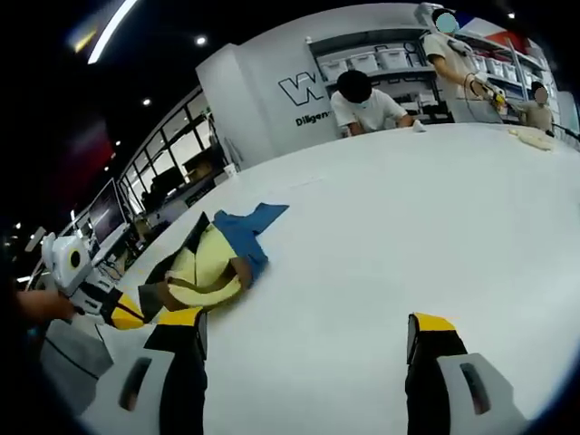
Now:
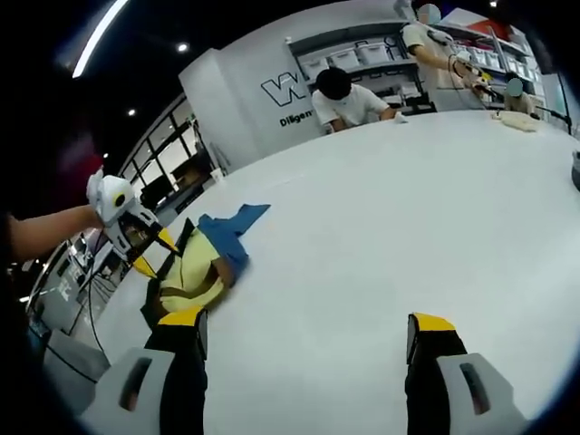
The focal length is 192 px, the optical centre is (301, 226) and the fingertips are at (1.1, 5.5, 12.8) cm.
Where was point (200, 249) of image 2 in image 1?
[216, 246]
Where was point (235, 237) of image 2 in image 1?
[252, 236]
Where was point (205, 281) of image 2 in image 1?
[221, 278]
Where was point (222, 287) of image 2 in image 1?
[239, 287]
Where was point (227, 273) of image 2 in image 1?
[245, 273]
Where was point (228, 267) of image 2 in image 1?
[247, 267]
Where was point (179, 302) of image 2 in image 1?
[192, 295]
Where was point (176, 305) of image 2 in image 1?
[189, 298]
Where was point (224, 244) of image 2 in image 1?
[241, 242]
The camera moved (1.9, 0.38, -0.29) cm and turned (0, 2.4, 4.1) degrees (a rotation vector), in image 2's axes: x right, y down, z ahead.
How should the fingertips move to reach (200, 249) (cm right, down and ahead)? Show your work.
In image 1: (216, 246)
Lens distortion: small
Without the rotation = (216, 246) rotated by (0, -2.4, -4.1) degrees = (208, 253)
Parallax in x = 208 - 200 = 8 px, too small to triangulate
Depth ≈ 29.0 cm
Right of the camera ≈ -16.9 cm
Down from the camera ≈ 3.9 cm
Offset = (right, down, depth) - fingertips = (-16.9, 3.9, 29.0) - (1.1, 5.5, 12.8) = (-18.0, -1.6, 16.2) cm
Between the fingers? no
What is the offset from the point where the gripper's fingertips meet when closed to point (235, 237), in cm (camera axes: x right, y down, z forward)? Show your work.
In image 1: (252, 236)
Lens distortion: small
Without the rotation = (252, 236) rotated by (0, -2.4, -4.1) degrees = (244, 240)
Parallax in x = 244 - 235 = 9 px, too small to triangulate
Depth ≈ 32.5 cm
Right of the camera ≈ -11.7 cm
Down from the camera ≈ 2.0 cm
Offset = (right, down, depth) - fingertips = (-11.7, 2.0, 32.5) - (1.1, 5.5, 12.8) = (-12.8, -3.5, 19.7) cm
Between the fingers? no
